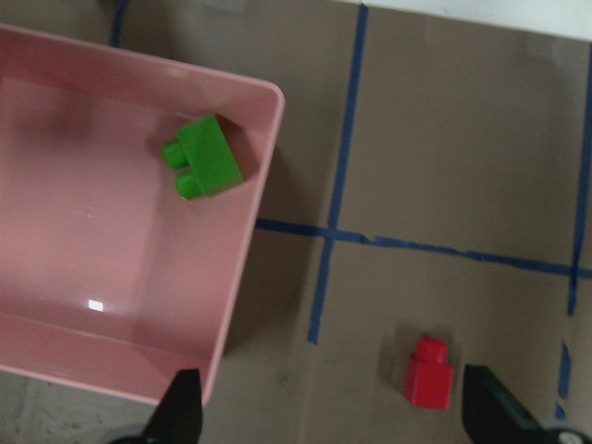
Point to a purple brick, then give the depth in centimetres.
The camera can't see the purple brick from here.
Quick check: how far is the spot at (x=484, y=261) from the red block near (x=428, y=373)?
approximately 11.6 cm
